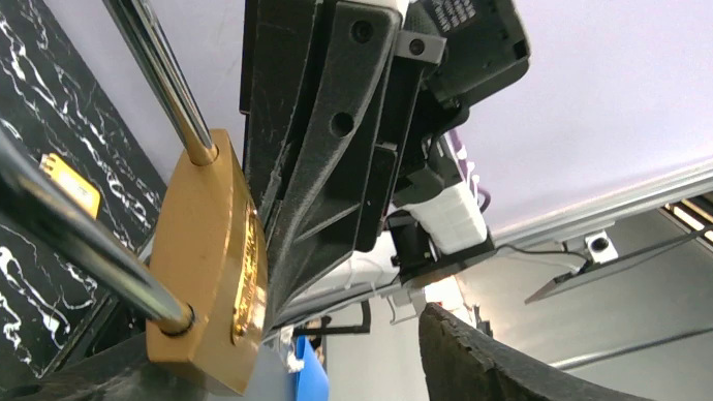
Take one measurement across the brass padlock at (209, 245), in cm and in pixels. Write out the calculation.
Real size ≈ 5.8 cm
Opposite edges: (202, 386), (216, 130)
Size in pixels = √((216 − 202)² + (386 − 130)²) = 256 px
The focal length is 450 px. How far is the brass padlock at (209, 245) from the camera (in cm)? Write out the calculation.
Distance from the camera = focal length × real size / size in pixels = 450 × 5.8 / 256 = 10.2 cm
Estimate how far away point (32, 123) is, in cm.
50.3
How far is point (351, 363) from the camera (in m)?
3.24
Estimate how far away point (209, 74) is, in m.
0.67
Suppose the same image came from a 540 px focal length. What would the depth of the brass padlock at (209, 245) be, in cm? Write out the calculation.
Distance from the camera = focal length × real size / size in pixels = 540 × 5.8 / 256 = 12.2 cm
